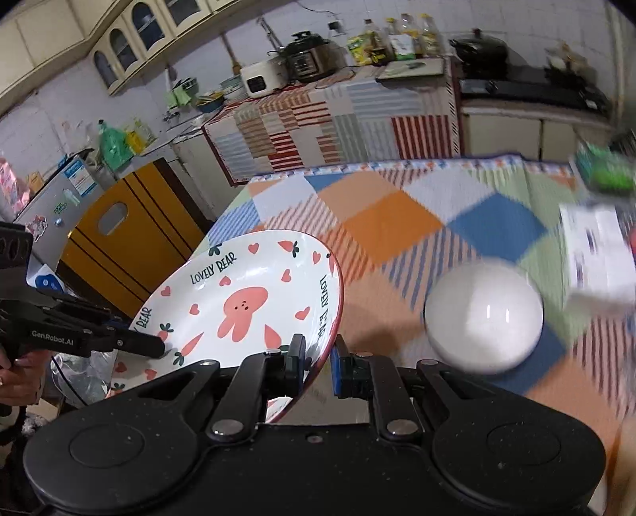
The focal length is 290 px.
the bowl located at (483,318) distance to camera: 27.4 centimeters
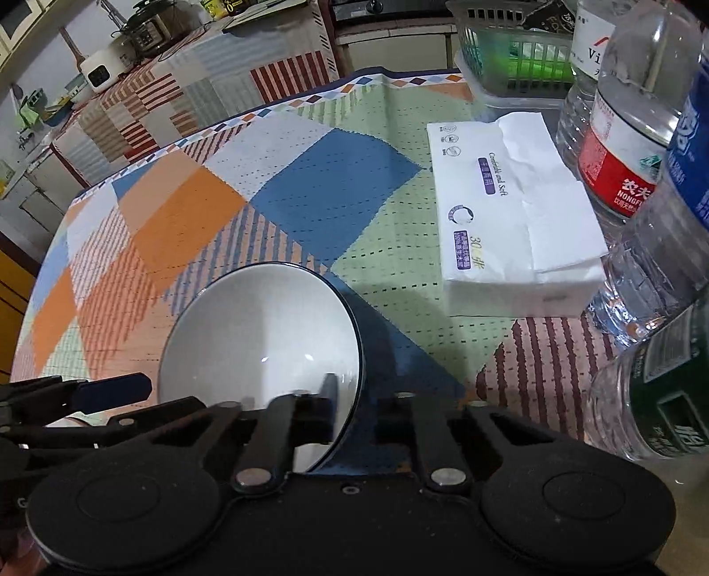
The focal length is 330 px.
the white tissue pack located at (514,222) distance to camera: 15.5 centimeters
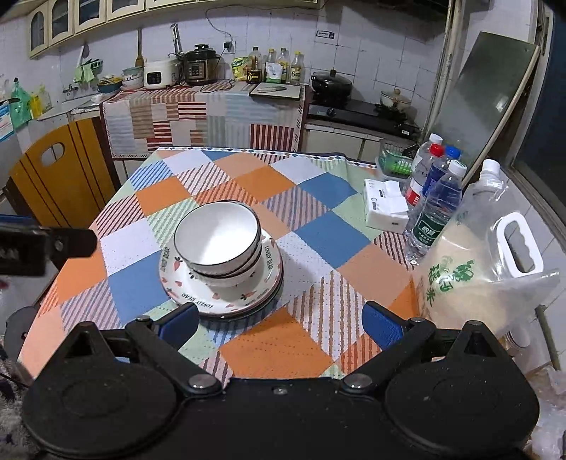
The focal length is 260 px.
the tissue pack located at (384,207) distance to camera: 53.7 centimeters
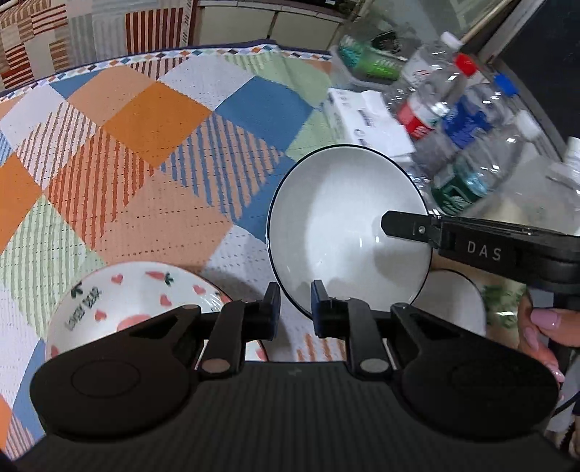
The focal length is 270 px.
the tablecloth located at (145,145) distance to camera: 29.8 centimeters
